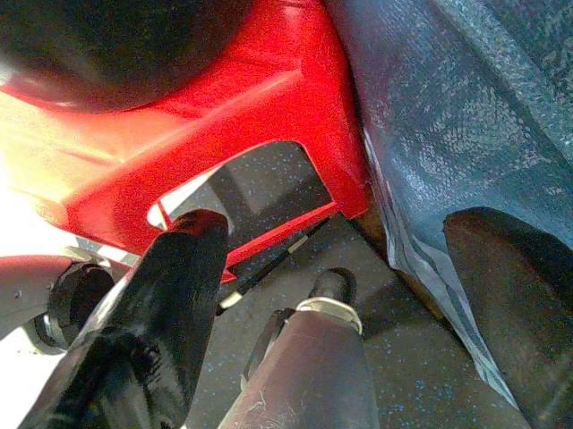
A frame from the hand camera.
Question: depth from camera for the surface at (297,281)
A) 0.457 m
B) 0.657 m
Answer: B)

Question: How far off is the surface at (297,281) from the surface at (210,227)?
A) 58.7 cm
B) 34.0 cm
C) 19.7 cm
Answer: A)

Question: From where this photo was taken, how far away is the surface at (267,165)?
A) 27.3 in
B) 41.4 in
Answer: A)

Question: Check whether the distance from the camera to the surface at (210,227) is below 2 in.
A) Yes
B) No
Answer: B)

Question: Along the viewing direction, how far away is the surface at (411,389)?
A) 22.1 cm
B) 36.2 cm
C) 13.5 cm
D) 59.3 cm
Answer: D)

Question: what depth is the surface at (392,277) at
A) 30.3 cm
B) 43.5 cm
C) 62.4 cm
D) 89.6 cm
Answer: C)

